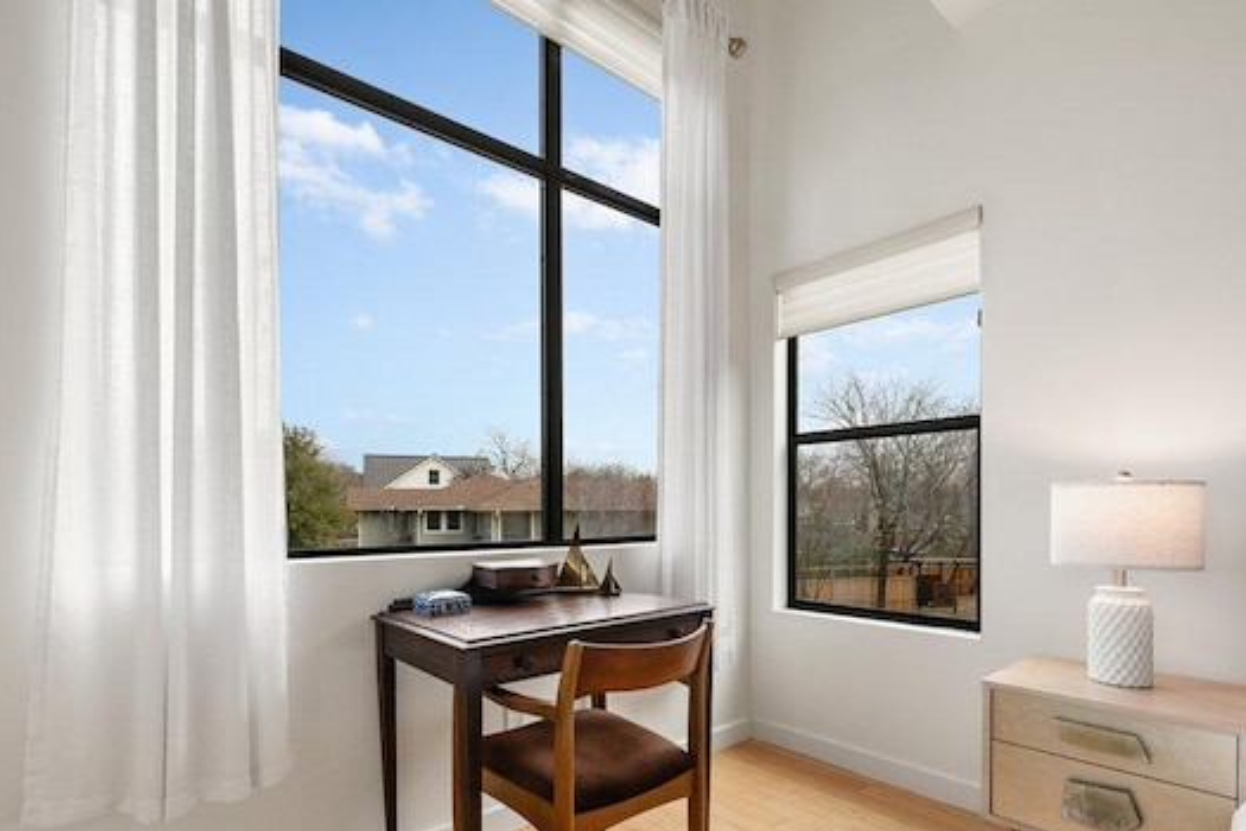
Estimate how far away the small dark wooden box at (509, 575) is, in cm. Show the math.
Endpoints: (471, 577), (557, 573)
Physical size ≈ 27.4 cm
Size in the image = √((557 − 471)² + (577 − 573)²) = 86 px
Focal length ≈ 640 px
Distance = focal length × physical size / size in the image = 640 × 27.4 / 86 = 203.9 cm
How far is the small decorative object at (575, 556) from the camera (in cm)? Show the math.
Endpoints: (573, 528), (595, 588)
Physical size ≈ 22.1 cm
Size in the image = √((595 − 573)² + (588 − 528)²) = 64 px
Distance = focal length × physical size / size in the image = 640 × 22.1 / 64 = 221.0 cm
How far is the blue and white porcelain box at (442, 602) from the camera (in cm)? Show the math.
Endpoints: (412, 605), (472, 599)
Physical size ≈ 17.5 cm
Size in the image = √((472 − 412)² + (605 − 599)²) = 60 px
Distance = focal length × physical size / size in the image = 640 × 17.5 / 60 = 186.7 cm
